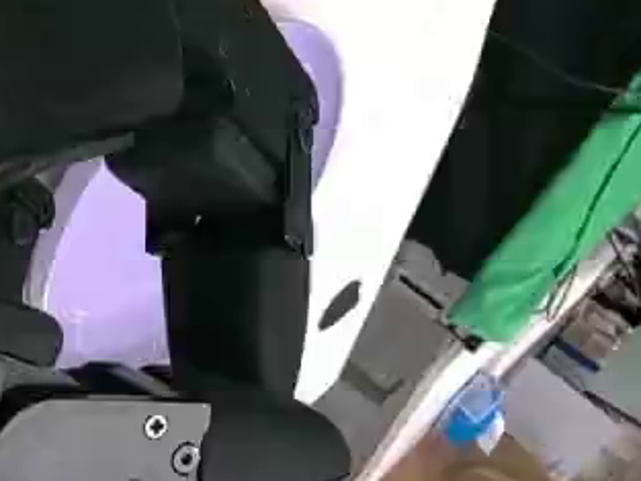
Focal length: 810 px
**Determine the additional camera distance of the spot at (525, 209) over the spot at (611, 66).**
117 mm

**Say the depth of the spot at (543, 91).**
822 mm

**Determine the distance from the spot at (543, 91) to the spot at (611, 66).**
65 mm

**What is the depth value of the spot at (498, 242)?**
928 mm

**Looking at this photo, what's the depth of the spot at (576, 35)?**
780 mm

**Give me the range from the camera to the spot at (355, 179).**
587 mm

